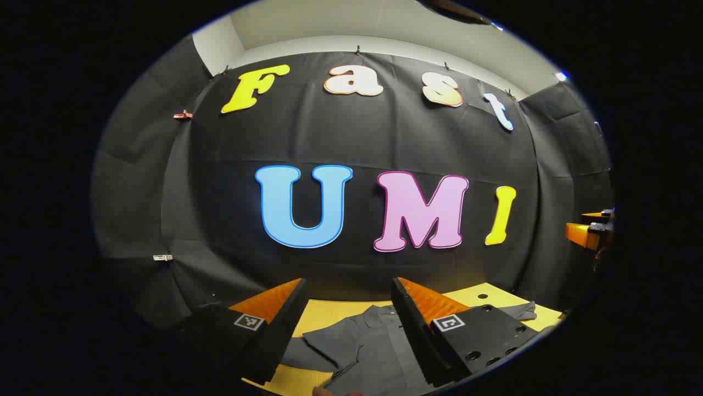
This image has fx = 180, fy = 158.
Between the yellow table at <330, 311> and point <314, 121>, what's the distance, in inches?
32.8
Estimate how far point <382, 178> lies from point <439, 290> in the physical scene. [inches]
24.7
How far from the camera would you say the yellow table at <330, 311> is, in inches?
23.1
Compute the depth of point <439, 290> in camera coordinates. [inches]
25.1
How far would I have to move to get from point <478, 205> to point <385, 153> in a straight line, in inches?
17.9
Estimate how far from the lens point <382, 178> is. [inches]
22.5
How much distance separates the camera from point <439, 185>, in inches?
22.7
